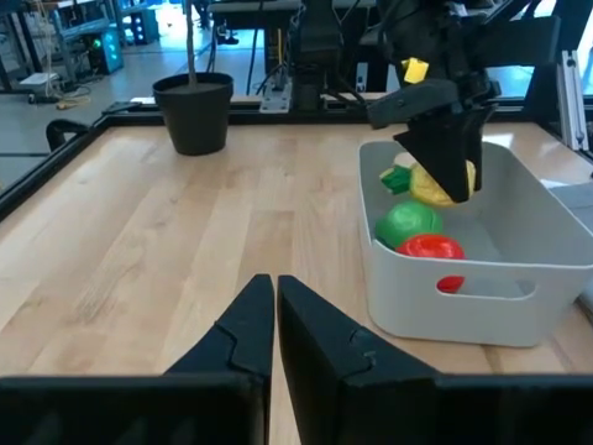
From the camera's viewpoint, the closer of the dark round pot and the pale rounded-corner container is the pale rounded-corner container.
